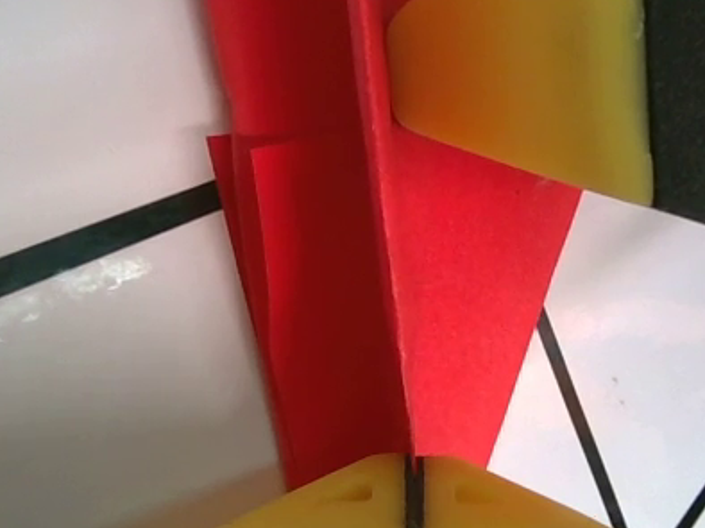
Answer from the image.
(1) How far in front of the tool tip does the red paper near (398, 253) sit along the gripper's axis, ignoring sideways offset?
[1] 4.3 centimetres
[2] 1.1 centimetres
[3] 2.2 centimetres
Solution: 3
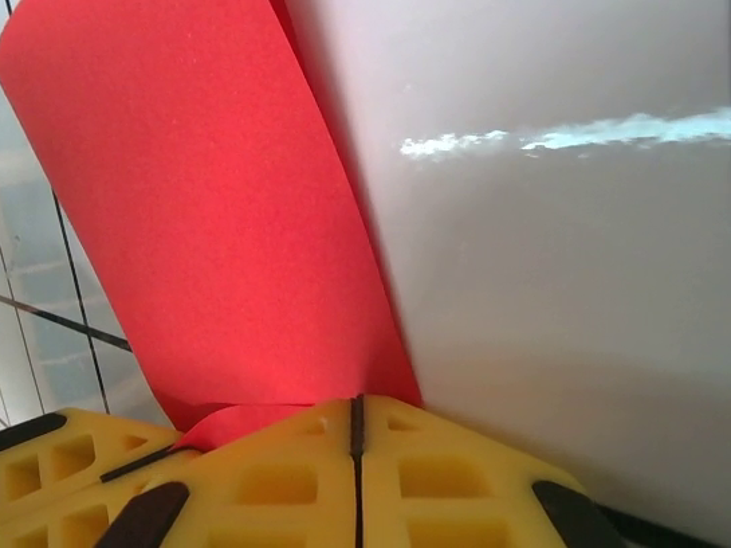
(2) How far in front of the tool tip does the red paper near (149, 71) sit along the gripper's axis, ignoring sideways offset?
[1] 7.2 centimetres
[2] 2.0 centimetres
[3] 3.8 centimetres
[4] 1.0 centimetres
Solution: 3
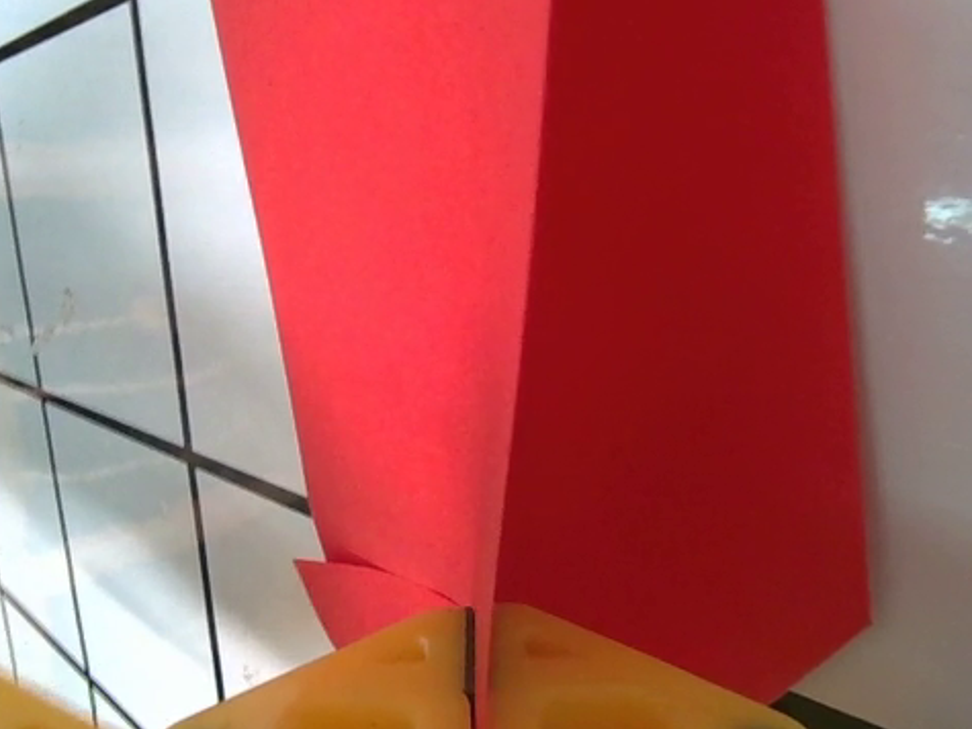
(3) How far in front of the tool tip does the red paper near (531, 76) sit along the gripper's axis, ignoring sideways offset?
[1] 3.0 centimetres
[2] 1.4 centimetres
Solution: 1
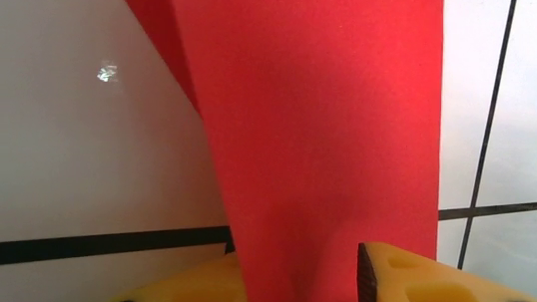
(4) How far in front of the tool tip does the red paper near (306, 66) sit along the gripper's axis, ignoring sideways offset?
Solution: 1.3 centimetres
